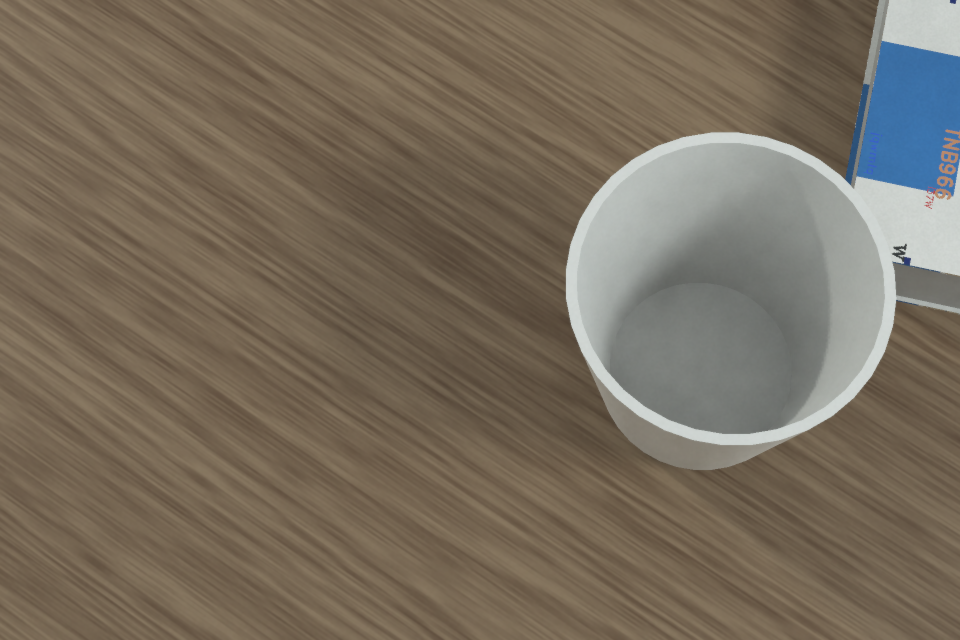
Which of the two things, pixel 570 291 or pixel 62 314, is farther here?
pixel 62 314

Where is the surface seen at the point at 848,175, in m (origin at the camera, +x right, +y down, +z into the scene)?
(0.116, -0.046, 0.620)

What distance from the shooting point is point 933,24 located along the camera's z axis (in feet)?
1.971

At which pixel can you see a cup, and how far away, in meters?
(727, 296), 0.605 meters

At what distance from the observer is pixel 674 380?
0.597 meters

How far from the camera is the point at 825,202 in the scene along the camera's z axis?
1.768 feet

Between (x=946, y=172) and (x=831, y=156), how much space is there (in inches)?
1.84

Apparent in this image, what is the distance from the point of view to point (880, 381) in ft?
1.970

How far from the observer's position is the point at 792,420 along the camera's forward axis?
1.822 ft

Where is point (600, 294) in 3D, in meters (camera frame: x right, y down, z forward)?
(0.035, -0.007, 0.564)

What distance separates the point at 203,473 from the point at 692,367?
152 millimetres

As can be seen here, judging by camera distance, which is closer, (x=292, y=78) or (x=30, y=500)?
(x=30, y=500)

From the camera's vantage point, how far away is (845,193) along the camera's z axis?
52.9 centimetres

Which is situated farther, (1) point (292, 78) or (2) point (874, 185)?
(1) point (292, 78)

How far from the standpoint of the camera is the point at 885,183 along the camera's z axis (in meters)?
0.585

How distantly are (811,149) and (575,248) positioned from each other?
132 millimetres

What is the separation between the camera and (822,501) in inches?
23.20
